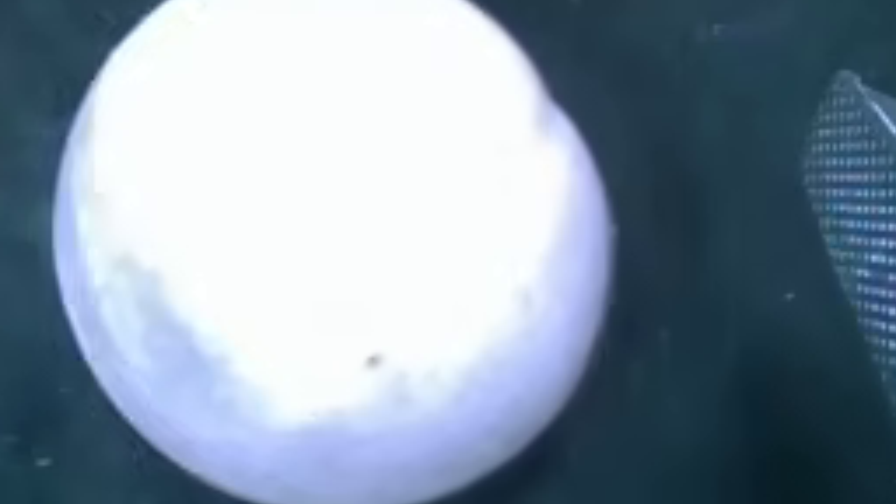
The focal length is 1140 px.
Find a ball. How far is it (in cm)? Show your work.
Location: (337, 278)
Endpoints: (126, 37), (530, 441)
Apparent size = √((530 − 126)² + (441 − 37)²) = 571 px
Actual size ≈ 6.6 cm
Distance = focal length × actual size / apparent size = 1140 × 6.6 / 571 = 13.2 cm
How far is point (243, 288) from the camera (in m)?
0.12
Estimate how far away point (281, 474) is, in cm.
12.6
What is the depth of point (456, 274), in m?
0.12
